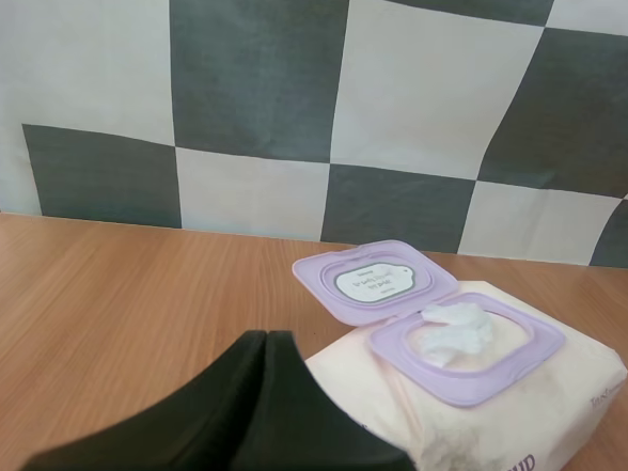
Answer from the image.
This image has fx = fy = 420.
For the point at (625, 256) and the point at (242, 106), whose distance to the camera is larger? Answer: the point at (625, 256)
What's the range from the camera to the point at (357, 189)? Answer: about 0.428 meters
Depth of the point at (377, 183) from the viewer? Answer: about 0.425 meters
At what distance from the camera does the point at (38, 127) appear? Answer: about 0.406 meters
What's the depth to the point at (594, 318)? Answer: about 0.385 meters
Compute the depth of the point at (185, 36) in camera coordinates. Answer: about 0.360 meters
